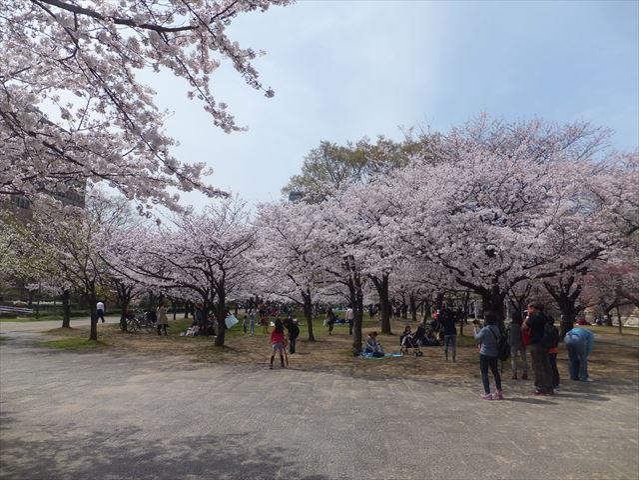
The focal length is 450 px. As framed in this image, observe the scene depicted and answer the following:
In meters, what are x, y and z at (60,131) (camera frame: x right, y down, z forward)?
(-3.65, -1.53, 6.41)

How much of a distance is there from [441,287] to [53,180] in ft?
40.9

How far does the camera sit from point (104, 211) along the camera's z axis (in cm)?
2603

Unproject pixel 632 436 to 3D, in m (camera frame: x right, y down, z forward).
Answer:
(4.28, 2.68, 6.21)

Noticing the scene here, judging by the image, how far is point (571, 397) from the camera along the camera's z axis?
892cm

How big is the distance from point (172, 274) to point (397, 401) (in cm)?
1705

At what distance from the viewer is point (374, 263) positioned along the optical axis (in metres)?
14.3

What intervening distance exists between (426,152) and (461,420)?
16.9 m

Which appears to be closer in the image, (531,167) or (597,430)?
(597,430)

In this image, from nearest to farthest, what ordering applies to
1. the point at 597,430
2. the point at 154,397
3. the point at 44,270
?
the point at 597,430, the point at 154,397, the point at 44,270

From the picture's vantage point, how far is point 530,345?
9258mm

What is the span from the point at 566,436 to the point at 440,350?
37.3 ft

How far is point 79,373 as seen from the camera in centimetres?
1100

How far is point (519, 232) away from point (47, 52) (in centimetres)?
1195

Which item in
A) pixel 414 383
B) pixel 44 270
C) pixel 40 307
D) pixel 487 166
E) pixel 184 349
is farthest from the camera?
pixel 40 307

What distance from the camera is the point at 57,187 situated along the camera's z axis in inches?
274

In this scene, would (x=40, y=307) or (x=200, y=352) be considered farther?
(x=40, y=307)

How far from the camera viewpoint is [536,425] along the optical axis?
6.69 meters

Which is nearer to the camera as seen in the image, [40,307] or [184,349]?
[184,349]

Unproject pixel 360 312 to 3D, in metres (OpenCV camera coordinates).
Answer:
(1.47, 2.57, 16.16)

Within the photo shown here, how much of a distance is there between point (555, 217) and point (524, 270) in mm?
1643

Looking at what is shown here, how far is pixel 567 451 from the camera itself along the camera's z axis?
550 centimetres

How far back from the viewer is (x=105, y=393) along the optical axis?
8.60 m
